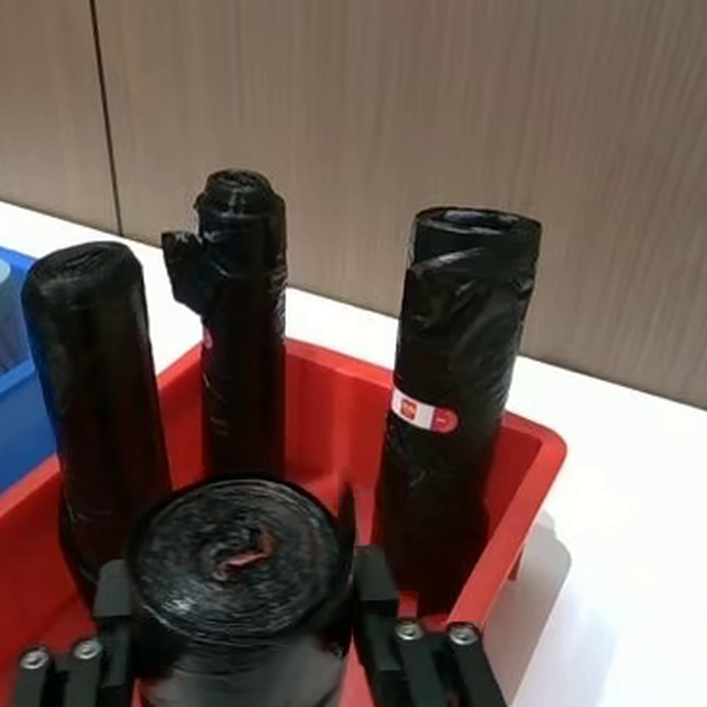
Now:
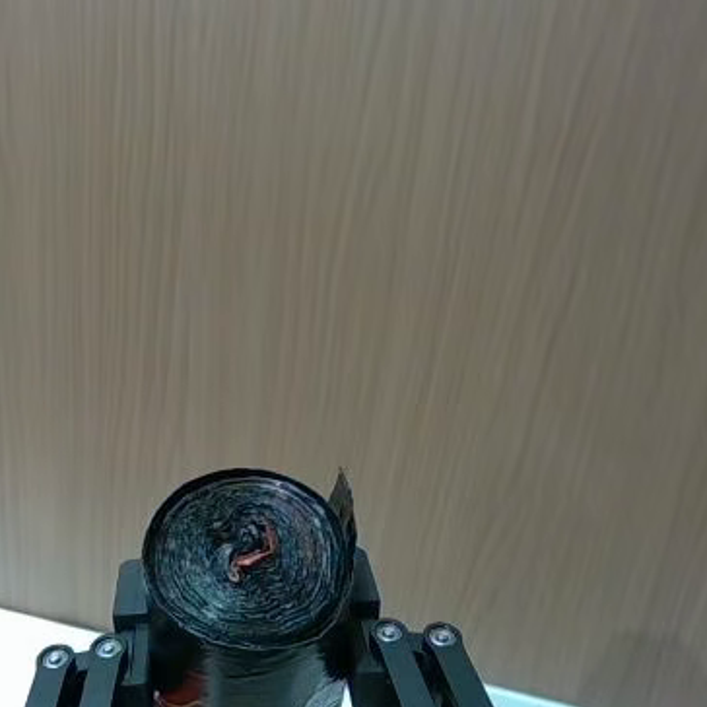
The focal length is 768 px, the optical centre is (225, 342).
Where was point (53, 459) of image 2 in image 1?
[585, 166]
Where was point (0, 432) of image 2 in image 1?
[524, 135]
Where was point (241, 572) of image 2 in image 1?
moved
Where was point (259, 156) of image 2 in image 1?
out of view
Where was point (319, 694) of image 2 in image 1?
moved
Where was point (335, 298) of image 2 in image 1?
out of view
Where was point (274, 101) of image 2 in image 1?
out of view
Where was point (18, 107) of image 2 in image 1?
out of view
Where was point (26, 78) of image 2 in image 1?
out of view
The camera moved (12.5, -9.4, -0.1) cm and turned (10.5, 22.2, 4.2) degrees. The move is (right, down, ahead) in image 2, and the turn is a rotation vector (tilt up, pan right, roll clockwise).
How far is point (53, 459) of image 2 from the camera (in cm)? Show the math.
In image 1: (585, 166)
Lens distortion: small
With the camera's turn undone = (585, 166) rotated by (-10.5, -22.2, -4.2) degrees = (252, 308)
Parallax in x = 252 - 53 = 199 px
Pixels from centre = 252 - 225 = 27 px
Depth = (focal length * move right - pixels from centre * move ahead) / parallax = (768 * 12.5 - 27 * (-0.1)) / 199 = (9600 - (-2.7)) / 199 = 9602.7 / 199 = 48.3 cm
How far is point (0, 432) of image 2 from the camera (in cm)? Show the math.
In image 1: (524, 135)
Lens distortion: small
With the camera's turn undone = (524, 135) rotated by (-10.5, -22.2, -4.2) degrees = (199, 281)
Parallax in x = 199 - 0 = 199 px
Pixels from centre = 199 - 225 = -26 px
Depth = (focal length * move right - pixels from centre * move ahead) / parallax = (768 * 12.5 - (-26) * (-0.1)) / 199 = (9600 - 2.6) / 199 = 9597.4 / 199 = 48.2 cm
